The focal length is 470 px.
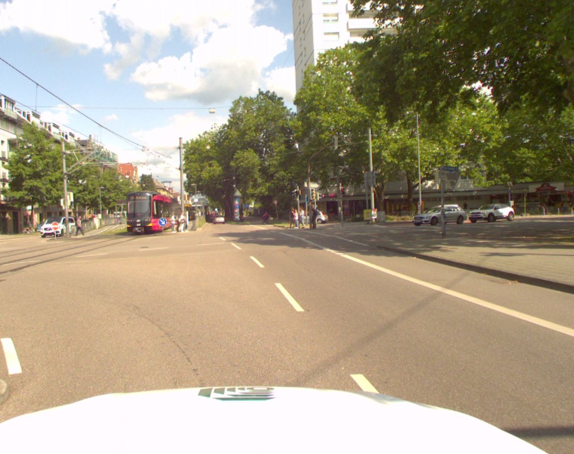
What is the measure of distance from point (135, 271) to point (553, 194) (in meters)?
71.8

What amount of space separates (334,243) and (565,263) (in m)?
10.7

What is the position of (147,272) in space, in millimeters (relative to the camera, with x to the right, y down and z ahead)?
(-3854, 1220, 12270)

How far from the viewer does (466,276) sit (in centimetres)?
1159

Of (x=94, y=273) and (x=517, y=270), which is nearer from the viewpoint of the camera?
(x=517, y=270)

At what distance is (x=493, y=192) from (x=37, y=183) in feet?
209

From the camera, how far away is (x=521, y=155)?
5814 cm

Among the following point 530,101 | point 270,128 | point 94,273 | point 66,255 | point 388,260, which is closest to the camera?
point 94,273

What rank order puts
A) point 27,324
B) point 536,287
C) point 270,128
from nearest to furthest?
1. point 27,324
2. point 536,287
3. point 270,128

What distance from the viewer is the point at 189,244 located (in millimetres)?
22142

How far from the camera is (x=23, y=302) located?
8.13 metres

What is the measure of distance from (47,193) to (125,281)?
4921 centimetres

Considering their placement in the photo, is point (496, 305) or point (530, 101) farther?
point (530, 101)

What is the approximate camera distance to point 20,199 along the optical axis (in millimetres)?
54708

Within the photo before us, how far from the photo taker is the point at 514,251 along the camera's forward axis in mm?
14951

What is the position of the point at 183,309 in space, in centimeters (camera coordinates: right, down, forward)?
(-178, 135, 762)

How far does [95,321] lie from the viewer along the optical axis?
6.61m

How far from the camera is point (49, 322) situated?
6.60 m

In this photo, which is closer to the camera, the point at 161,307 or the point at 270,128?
the point at 161,307

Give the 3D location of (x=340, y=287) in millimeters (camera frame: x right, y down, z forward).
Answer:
(1025, 1244, 10061)

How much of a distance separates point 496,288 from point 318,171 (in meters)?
44.8

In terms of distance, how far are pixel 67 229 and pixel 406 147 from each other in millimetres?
33417

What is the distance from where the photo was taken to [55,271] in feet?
41.9
